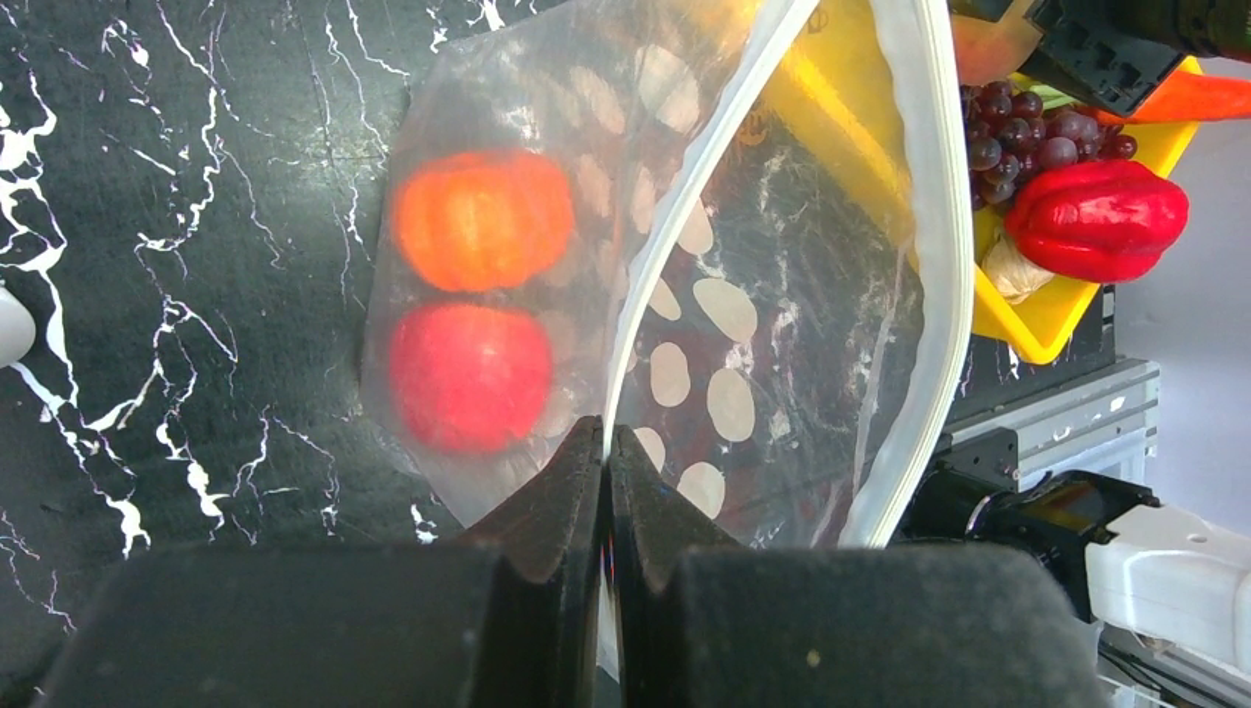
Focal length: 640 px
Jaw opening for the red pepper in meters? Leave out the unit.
0.091

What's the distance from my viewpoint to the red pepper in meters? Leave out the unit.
0.395

